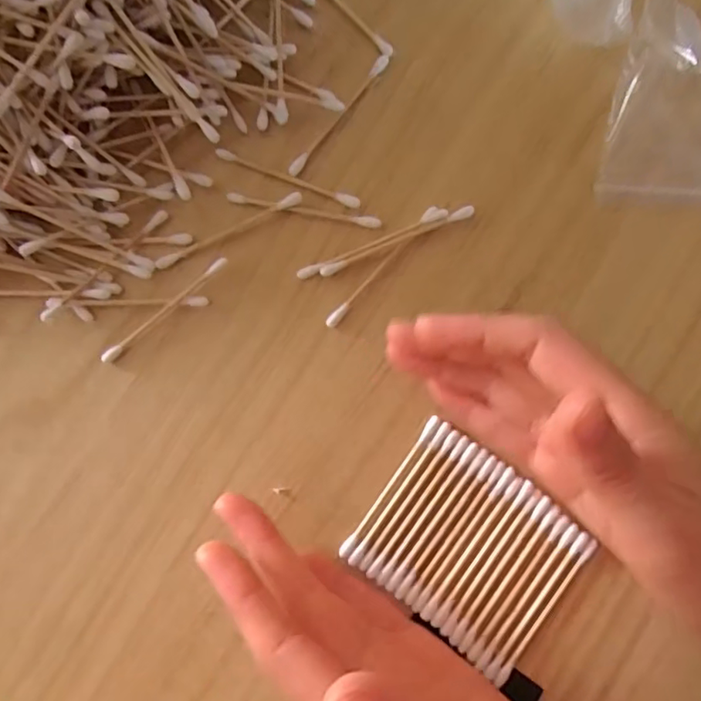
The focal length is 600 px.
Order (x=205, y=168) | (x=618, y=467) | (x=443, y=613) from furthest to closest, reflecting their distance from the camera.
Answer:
(x=205, y=168)
(x=443, y=613)
(x=618, y=467)

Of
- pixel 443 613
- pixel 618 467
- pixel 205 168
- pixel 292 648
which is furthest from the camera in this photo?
pixel 205 168

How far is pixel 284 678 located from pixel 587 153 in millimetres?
244

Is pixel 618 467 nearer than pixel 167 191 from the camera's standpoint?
Yes

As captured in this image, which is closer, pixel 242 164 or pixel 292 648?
pixel 292 648

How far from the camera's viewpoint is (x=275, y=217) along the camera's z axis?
27.2cm

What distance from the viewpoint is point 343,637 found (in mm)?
214

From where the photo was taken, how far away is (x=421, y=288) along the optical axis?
264 millimetres

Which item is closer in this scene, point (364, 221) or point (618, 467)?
point (618, 467)

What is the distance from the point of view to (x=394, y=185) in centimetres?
27.1

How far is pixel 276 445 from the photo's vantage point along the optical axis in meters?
0.26

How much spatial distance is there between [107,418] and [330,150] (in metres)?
0.16

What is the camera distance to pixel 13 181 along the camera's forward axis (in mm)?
254

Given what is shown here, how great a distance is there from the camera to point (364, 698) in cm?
15.5

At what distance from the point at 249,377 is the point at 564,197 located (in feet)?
0.54

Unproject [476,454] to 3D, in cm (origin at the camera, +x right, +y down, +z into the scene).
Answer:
(5.4, 4.4, 25.3)

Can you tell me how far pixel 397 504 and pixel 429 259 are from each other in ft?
0.35

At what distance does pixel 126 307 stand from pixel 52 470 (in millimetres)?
79

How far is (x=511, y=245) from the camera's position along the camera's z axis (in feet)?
0.88

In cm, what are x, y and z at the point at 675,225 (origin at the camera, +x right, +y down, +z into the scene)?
(14.4, -5.6, 26.5)

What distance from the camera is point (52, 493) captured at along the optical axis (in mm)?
265

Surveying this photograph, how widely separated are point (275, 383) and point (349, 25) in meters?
0.17

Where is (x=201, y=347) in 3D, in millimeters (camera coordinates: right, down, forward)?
(-67, -1, 269)
